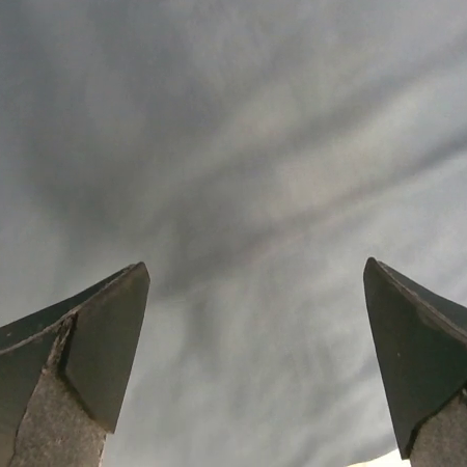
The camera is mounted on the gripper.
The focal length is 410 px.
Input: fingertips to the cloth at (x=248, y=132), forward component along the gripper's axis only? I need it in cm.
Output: 5.6
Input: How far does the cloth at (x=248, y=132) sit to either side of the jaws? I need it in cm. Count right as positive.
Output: -0.2
